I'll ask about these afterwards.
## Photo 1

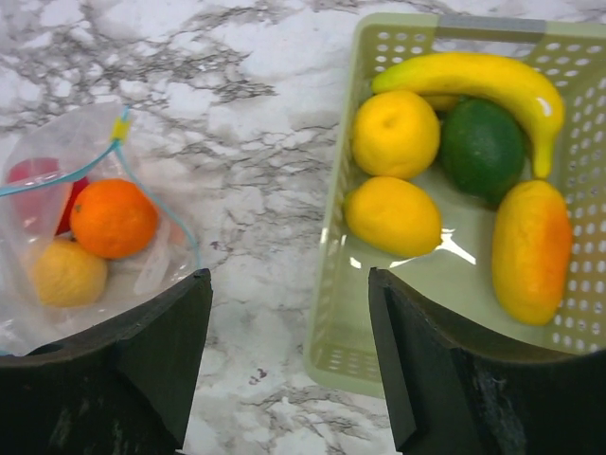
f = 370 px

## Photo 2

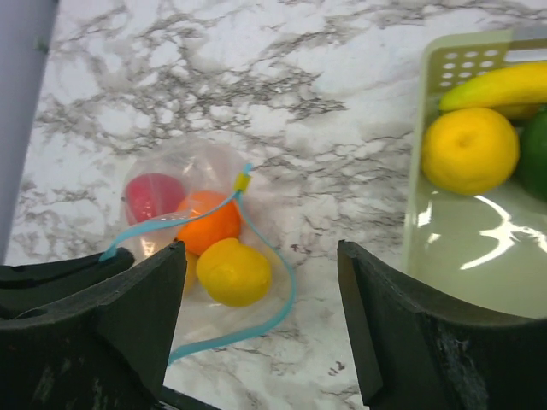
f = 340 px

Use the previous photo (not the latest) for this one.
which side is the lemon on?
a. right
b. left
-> b.
